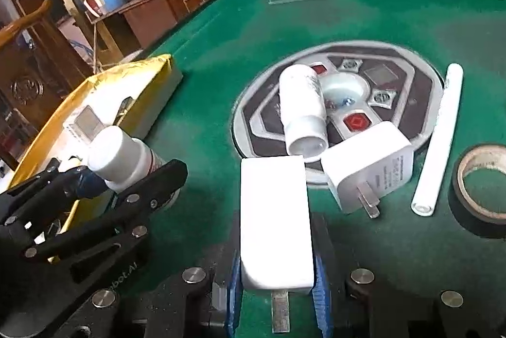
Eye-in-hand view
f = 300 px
> Which one is deeper in the image, the white tube or the open white bottle?
The open white bottle
> How wide is the open white bottle, so I know how far to open the claw?
About 3.3 centimetres
> I'm trying to figure out if the flat white adapter or the black tape roll is closer to the camera. Which?
The flat white adapter
> what is distance of the white charger plug to the camera
About 15.1 centimetres
